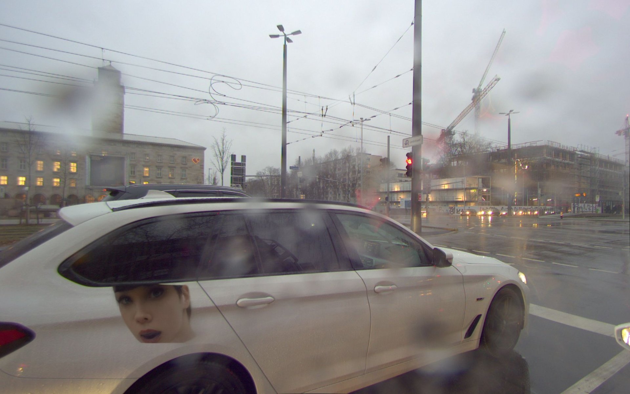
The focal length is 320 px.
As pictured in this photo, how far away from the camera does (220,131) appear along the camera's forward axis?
22.0m

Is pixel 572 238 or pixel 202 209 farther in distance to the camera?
pixel 572 238

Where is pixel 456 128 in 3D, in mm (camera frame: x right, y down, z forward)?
(6058, -2972, 14052)

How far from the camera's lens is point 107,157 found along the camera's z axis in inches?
1840

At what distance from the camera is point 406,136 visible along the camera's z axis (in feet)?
48.9

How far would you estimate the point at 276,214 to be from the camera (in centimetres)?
231

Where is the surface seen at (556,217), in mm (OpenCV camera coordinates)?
(27709, 2014, 37498)

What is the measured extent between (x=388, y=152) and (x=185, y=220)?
14.1m

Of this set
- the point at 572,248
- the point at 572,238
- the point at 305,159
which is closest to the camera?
the point at 572,248

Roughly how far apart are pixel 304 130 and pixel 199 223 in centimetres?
2167

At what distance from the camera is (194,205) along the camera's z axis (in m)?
1.97

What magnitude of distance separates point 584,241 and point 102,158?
53.9 metres

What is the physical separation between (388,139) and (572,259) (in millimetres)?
8708

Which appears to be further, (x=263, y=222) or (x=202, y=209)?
(x=263, y=222)

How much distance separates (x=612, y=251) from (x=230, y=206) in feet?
38.5

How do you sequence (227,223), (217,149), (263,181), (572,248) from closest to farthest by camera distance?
(227,223) < (263,181) < (572,248) < (217,149)

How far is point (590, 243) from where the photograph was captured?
11.0 m

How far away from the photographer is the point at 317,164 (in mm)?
23549

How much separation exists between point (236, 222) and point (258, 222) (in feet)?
0.52

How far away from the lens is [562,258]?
323 inches

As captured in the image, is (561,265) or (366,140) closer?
(561,265)

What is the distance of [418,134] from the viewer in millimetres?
14387

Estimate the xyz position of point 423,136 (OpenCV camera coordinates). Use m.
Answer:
(4.69, -2.66, 14.29)
